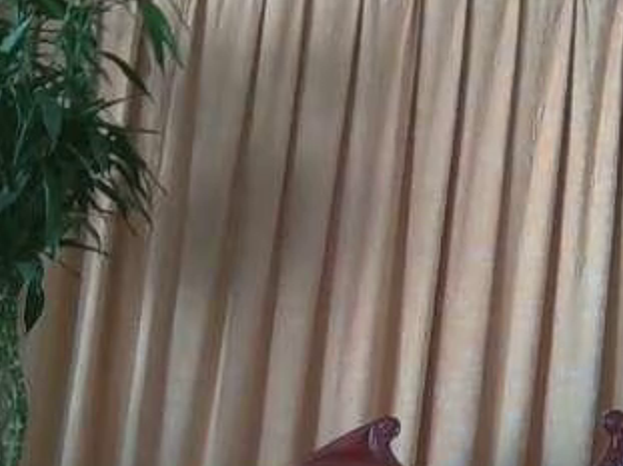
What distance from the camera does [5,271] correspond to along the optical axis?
1.997 metres

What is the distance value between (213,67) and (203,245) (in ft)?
1.951

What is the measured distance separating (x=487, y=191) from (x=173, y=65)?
1.120m

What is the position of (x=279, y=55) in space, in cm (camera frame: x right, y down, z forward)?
(-9.8, -58.1, 269.7)

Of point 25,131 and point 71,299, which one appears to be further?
point 71,299

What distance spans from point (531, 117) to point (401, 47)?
484 millimetres

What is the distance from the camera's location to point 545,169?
8.130ft

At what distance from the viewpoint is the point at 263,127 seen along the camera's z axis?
8.758 ft

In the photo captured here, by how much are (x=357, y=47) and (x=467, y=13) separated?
1.236ft

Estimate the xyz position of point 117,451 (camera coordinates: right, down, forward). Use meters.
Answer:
(-0.622, 0.706, 2.571)

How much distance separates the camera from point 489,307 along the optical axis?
244.3 cm

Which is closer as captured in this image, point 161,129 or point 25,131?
point 25,131

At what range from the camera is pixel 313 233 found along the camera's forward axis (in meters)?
2.589

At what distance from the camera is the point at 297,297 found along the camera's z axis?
101.03 inches

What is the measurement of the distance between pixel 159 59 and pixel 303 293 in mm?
822

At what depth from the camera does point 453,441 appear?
7.814ft

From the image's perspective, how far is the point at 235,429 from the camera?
8.358 ft

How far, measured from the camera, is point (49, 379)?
2.644m

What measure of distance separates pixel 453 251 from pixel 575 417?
644mm

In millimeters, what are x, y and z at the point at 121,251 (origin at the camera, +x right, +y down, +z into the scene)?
(-616, 65, 2681)
